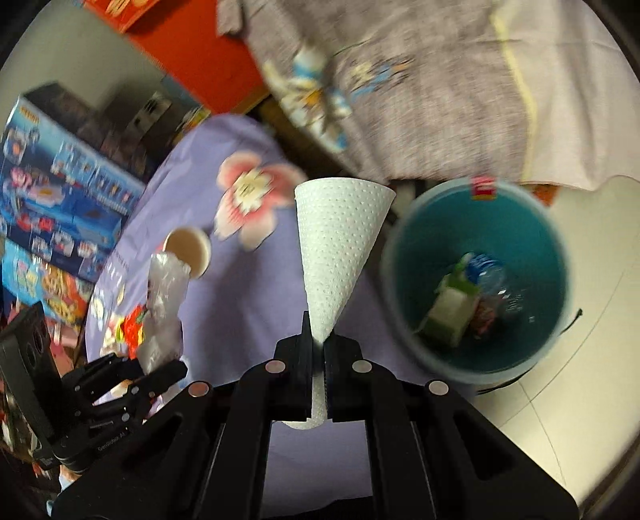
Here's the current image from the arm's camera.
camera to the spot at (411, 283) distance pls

309 millimeters.

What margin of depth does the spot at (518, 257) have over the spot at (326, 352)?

184 millimeters.

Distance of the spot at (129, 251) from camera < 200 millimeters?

No.

